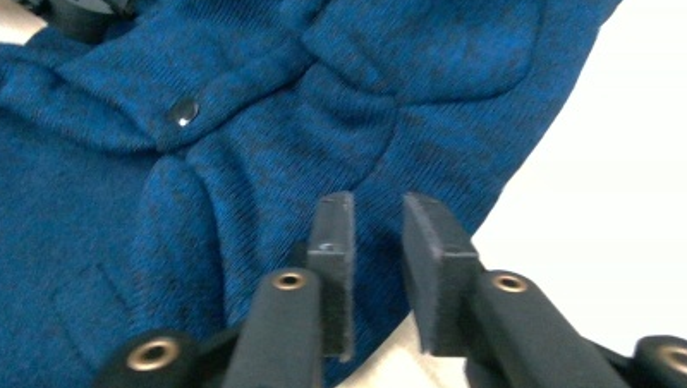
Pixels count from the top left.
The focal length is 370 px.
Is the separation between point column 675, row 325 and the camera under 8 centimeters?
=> No.
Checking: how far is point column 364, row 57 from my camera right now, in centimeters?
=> 12.7
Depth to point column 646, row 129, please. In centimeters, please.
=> 13.9
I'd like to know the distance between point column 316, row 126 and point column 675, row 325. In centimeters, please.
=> 12.5
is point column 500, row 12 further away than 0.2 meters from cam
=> No.
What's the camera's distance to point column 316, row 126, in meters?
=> 0.122
